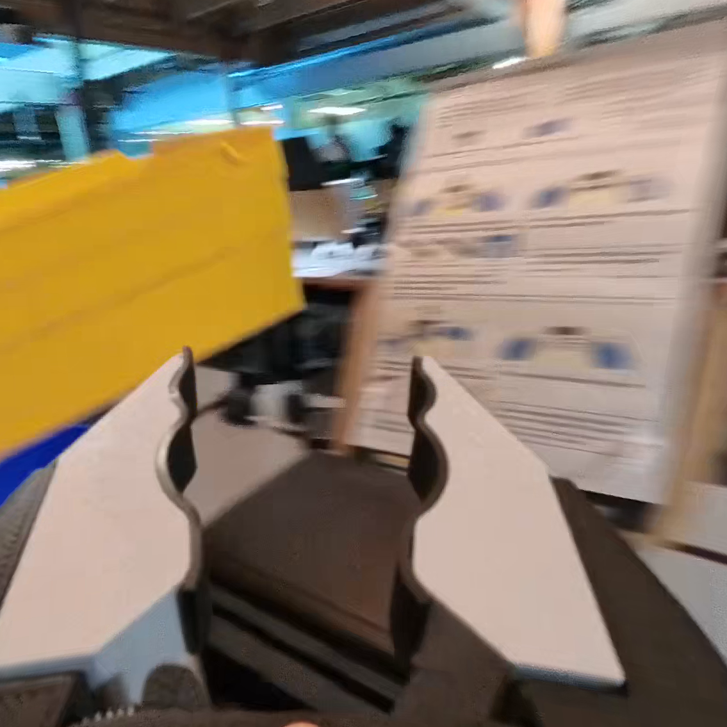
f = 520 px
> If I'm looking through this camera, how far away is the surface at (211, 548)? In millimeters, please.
It's roughly 327 millimeters from the lens.
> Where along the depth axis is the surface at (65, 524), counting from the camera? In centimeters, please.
Around 7.3 centimeters.
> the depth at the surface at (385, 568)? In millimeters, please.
Around 309 millimeters.
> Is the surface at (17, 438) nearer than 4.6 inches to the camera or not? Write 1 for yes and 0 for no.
0
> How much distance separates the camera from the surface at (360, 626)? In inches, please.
About 10.5 inches.
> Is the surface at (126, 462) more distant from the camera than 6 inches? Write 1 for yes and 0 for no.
0
